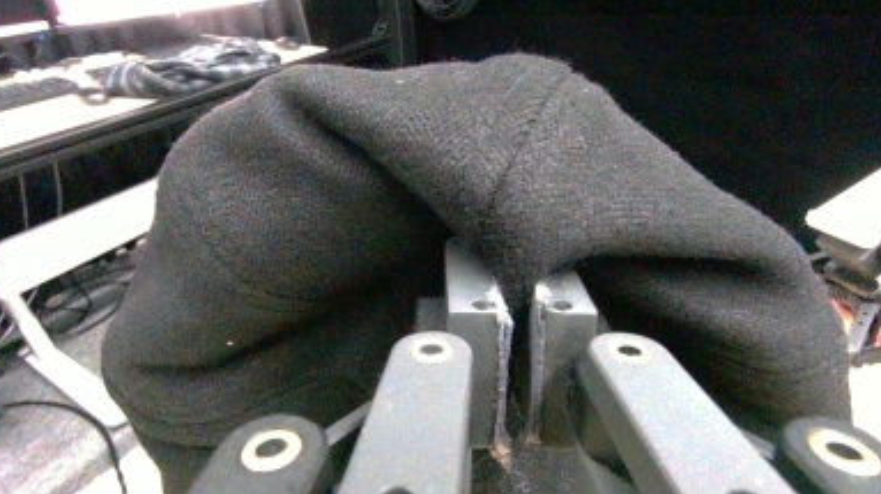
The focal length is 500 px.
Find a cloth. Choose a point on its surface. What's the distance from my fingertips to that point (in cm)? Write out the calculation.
Where the fingertips would meet: at (498, 272), depth ≈ 11.4 cm
Cloth: at (212, 63), depth ≈ 114.5 cm
Forward = object depth - fingertip depth = 114.5 - 11.4 = 103.1 cm
Right of the fingertips ≈ -57.0 cm
Down from the fingertips ≈ -41.4 cm
Total distance = sqrt(forward^2 + right^2 + down^2) = sqrt(103.1^2 + (-57.0)^2 + (-41.4)^2) = 124.9 cm
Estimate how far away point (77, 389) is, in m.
1.312
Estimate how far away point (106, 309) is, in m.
1.648
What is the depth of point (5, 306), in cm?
128.6
